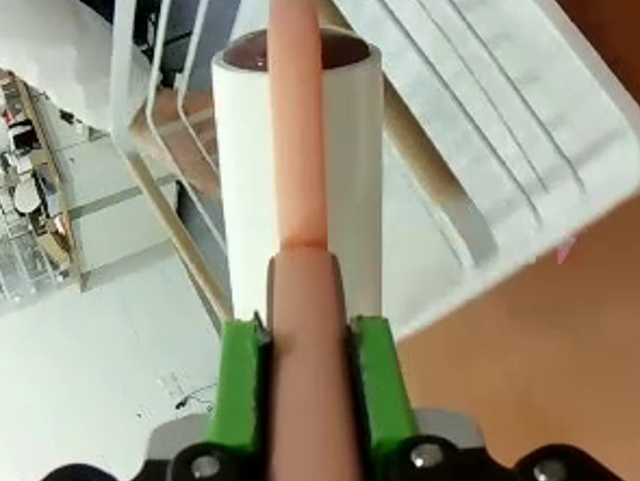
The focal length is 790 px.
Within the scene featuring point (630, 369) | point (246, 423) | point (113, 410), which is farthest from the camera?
point (113, 410)

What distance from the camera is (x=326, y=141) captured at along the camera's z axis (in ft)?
0.598

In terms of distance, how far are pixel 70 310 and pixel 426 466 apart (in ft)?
16.351

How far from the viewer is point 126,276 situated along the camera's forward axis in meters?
5.005

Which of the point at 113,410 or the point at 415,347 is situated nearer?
the point at 415,347

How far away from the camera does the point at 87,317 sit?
4.845 metres

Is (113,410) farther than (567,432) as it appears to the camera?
Yes

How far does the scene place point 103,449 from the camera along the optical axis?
4629 mm

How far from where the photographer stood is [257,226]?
20.5 cm

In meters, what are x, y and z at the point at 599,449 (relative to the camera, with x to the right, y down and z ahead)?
(0.243, 0.187, 0.642)

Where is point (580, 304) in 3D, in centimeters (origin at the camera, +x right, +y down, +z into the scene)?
(20.6, 5.3, 59.9)

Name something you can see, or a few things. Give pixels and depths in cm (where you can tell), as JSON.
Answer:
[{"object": "basket", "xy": [500, 53]}, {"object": "lint roller", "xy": [300, 161], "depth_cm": 17.0}]

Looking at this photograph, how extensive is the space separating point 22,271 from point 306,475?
5015 millimetres

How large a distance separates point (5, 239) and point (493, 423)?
14.912ft

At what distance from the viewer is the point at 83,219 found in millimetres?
4571

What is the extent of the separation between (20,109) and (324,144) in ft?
15.140

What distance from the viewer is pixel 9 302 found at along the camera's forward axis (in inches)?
183.99

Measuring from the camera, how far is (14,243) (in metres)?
4.781
